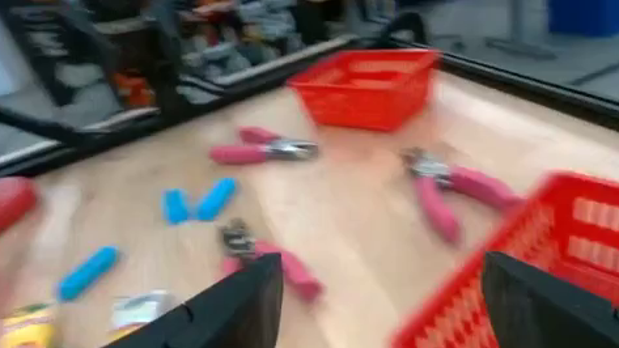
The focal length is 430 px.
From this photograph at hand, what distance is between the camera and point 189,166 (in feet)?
1.735

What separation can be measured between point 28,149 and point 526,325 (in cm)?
79.0

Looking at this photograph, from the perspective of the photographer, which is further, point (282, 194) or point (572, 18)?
point (572, 18)

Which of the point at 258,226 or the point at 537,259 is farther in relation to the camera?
the point at 258,226

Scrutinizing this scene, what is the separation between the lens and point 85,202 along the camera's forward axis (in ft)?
1.708

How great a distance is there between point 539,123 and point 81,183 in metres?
0.551

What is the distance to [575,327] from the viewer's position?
6.6cm

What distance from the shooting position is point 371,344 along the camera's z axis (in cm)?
23.5

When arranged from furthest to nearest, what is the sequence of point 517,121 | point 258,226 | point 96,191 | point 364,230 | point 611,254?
point 96,191 > point 517,121 > point 258,226 > point 364,230 > point 611,254

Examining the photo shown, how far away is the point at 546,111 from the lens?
1.324 ft

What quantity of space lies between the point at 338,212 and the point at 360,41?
47.2 cm

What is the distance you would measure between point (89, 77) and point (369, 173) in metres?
2.738

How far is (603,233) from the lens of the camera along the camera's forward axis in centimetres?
21.4

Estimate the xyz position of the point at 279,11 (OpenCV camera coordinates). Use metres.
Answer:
(-0.147, -0.814, 2.189)

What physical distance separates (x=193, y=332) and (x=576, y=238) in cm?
23.6

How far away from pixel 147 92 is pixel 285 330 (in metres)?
0.566

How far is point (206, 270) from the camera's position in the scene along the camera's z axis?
13.36 inches

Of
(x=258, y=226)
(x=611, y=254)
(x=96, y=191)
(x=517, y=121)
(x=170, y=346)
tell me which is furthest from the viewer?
(x=96, y=191)

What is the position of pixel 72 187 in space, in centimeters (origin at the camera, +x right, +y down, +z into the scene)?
(-30.8, 1.9, 57.4)

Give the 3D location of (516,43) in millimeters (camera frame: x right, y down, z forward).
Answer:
(1421, -894, 2854)

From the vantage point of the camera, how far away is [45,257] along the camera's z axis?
1.425 feet

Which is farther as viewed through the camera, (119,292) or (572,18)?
(572,18)

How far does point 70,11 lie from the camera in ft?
1.513
